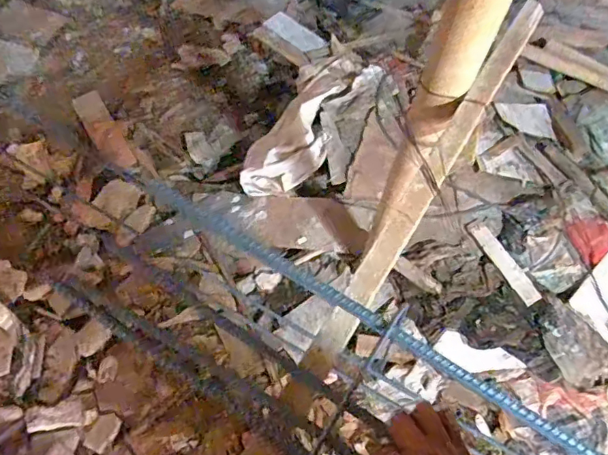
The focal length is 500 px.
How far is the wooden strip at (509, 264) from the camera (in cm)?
138.4
